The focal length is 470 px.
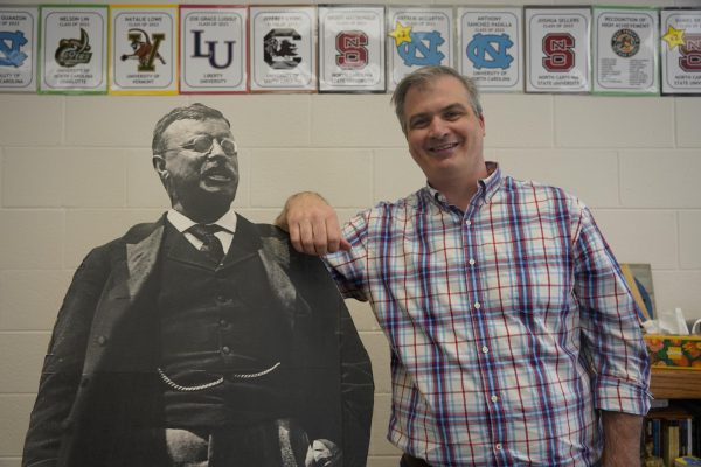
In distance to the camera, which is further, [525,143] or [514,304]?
[525,143]

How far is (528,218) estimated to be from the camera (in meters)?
1.11

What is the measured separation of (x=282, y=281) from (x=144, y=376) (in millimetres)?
328

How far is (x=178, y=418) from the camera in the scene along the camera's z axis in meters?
0.91

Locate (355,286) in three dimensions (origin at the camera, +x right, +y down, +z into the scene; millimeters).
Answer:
(13, 132, 1171)

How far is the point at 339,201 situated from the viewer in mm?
1677

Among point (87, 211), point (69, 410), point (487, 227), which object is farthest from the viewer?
point (87, 211)

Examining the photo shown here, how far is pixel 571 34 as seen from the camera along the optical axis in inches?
67.6

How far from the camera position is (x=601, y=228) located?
1.70 m

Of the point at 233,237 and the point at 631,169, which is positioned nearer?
the point at 233,237

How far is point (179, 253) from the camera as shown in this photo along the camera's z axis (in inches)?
40.1

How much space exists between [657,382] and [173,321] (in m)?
1.36

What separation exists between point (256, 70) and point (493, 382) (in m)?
1.28

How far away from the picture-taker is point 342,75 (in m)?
1.67

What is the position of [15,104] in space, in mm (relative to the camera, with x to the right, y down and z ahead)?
(-1179, -455, 1659)

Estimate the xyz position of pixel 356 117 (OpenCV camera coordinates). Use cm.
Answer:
(2, -41, 168)

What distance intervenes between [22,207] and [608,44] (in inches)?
85.4

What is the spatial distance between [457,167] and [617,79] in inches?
39.5

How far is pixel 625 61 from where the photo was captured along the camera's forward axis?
1716 mm

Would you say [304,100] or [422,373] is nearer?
[422,373]

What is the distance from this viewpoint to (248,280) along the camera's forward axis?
1010 mm

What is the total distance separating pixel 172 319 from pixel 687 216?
70.2 inches

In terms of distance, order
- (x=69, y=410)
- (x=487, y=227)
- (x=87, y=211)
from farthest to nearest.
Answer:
(x=87, y=211) → (x=487, y=227) → (x=69, y=410)
